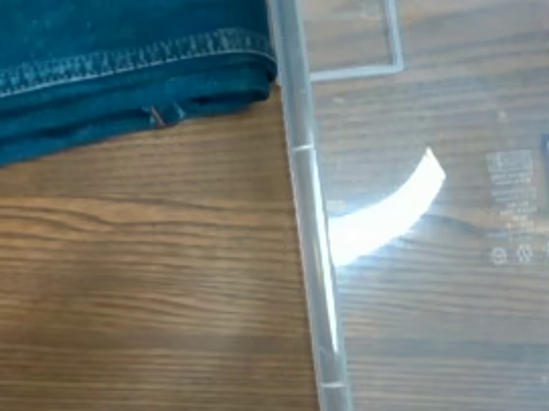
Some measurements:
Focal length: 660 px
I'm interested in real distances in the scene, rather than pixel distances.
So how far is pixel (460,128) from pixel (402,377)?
0.140 m

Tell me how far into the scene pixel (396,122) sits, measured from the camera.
0.371 m

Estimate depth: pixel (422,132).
0.372 m

